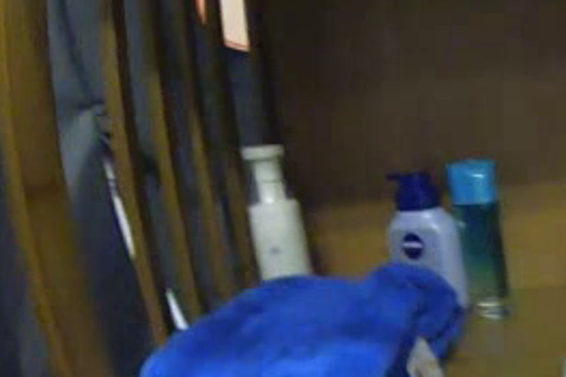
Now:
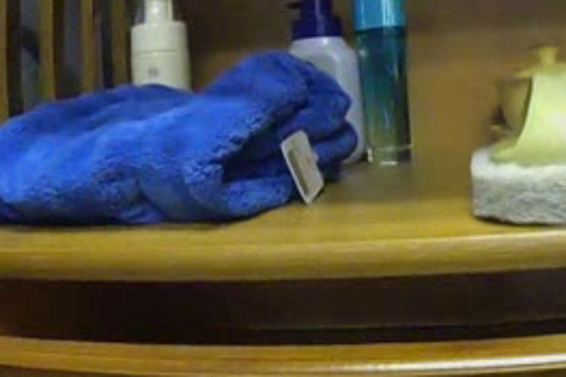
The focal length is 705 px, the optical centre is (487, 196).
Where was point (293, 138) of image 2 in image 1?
[416, 352]
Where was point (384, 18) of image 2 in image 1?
[478, 194]
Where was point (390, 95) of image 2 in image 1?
[488, 254]
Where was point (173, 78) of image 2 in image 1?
[295, 260]
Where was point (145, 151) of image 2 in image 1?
out of view
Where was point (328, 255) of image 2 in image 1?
out of view
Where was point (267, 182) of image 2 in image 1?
out of view
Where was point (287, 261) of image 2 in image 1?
out of view
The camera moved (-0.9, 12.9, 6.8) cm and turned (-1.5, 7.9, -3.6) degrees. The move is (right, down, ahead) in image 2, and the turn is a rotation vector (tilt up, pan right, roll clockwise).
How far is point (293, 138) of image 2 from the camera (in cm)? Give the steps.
In image 1: (416, 352)
Lens distortion: too large to triangulate
Depth by eye ~ 35.9 cm
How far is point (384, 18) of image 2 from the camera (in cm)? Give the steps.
In image 1: (478, 194)
Lens distortion: too large to triangulate
Depth by eye ~ 51.0 cm
